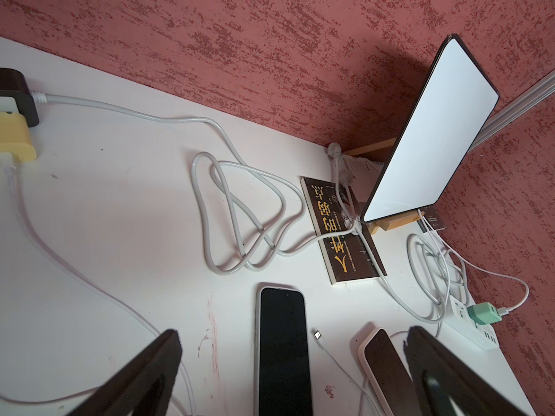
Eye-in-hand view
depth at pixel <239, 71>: 0.42 metres
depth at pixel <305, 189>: 0.47 metres
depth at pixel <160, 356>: 0.08 metres
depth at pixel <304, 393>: 0.28 metres
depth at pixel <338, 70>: 0.45 metres
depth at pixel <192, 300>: 0.28 metres
